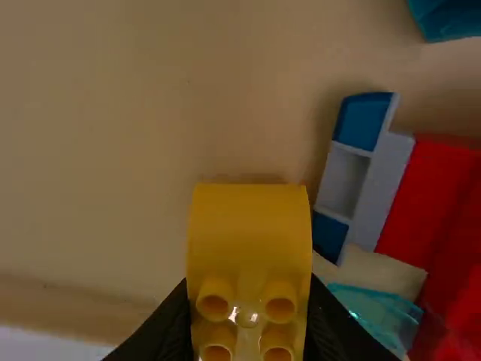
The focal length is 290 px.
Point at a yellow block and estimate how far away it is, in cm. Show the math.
Location: (249, 256)
Opposite edges: (187, 272), (310, 272)
Span in pixels = 310 − 187 = 123 px
True span ≈ 3.1 cm
Distance = focal length × true span / span in pixels = 290 × 3.1 / 123 = 7.3 cm
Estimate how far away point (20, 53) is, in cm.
8.5
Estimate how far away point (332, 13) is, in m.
0.076
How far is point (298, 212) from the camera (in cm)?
7.7
